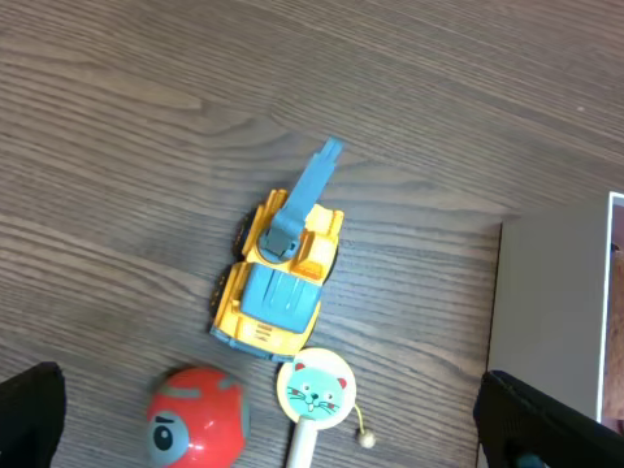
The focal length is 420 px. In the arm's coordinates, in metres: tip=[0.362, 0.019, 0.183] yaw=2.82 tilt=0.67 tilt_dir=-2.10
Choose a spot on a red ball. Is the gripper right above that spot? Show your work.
Red ball: pixel (198, 411)
Going straight down, the gripper lands at: (229, 342)
Gap right in the picture ≈ -0.017 m
Gap up in the picture ≈ -0.033 m
Picture right, in the arm's axes = (cos(yaw), sin(yaw)) = (cos(2.82), sin(2.82)) = (-0.949, 0.316)
Picture up, in the arm's axes = (-sin(yaw), cos(yaw)) = (-0.316, -0.949)
Move = gap right · picture right + gap up · picture up = -0.017 · (-0.949, 0.316) + (-0.033) · (-0.316, -0.949) = (0.027, 0.026) m
Goal = tip + move = (0.362, 0.019) + (0.027, 0.026) = (0.389, 0.045) m
Distance to move = √(0.027² + 0.026²) = 0.037 m
Lined up (within 0.02 m)? 0.037 ≥ 0.02, so no
